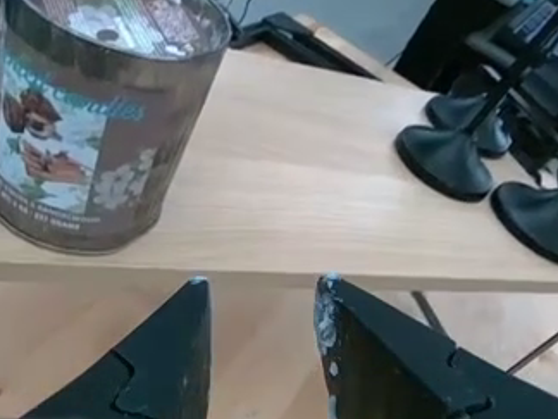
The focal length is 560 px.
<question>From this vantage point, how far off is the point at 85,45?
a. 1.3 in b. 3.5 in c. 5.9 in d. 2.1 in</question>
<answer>c</answer>
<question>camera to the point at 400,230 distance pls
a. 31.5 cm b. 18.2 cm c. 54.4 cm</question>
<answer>a</answer>
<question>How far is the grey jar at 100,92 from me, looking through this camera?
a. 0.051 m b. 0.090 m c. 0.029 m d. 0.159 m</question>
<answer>d</answer>
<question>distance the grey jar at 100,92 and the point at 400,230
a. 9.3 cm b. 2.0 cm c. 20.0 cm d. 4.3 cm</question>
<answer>c</answer>
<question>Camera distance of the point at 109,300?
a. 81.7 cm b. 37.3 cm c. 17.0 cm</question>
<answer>b</answer>
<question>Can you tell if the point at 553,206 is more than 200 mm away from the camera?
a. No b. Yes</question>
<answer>b</answer>
